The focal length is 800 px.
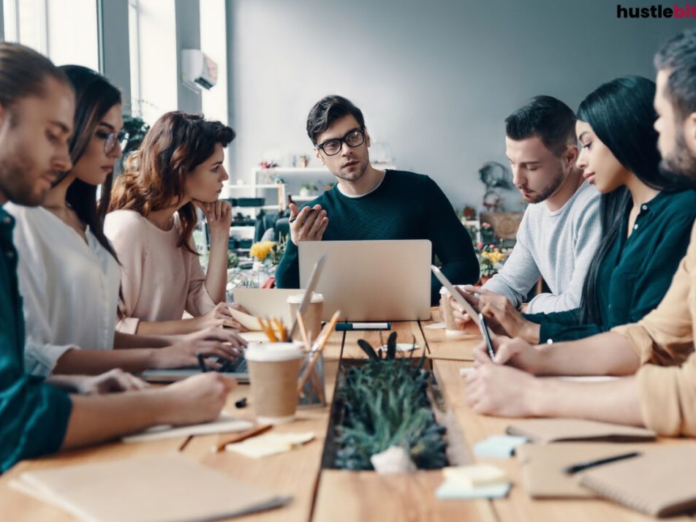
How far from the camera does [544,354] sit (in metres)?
1.57

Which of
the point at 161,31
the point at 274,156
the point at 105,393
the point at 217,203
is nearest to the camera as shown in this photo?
the point at 105,393

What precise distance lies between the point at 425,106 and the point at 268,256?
6644 millimetres

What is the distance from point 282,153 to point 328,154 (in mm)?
7413

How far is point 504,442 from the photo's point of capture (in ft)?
3.72

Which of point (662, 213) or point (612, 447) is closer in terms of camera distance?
point (612, 447)

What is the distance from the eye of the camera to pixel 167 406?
1.19 meters

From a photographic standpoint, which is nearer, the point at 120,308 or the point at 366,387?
the point at 366,387

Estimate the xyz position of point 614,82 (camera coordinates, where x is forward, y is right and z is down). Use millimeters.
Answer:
(1969, 656, -438)

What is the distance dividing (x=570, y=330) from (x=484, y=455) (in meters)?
0.92

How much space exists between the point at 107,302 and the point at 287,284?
3.41ft

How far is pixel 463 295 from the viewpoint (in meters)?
2.08

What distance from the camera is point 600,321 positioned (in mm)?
2166

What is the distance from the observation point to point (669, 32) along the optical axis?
10.3 meters

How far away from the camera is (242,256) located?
6.02 meters

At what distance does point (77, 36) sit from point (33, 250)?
12.8ft

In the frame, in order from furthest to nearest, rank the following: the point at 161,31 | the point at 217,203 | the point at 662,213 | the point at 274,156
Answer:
1. the point at 274,156
2. the point at 161,31
3. the point at 217,203
4. the point at 662,213

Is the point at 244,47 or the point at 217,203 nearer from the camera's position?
the point at 217,203

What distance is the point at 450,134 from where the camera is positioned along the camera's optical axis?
1026 cm

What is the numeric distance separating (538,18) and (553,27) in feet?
0.74

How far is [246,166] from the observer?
10.3 m

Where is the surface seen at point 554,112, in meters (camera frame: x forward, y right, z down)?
(2.65, 0.68, -0.49)

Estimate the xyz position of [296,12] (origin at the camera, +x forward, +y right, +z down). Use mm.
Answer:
(10176, -652, -3142)
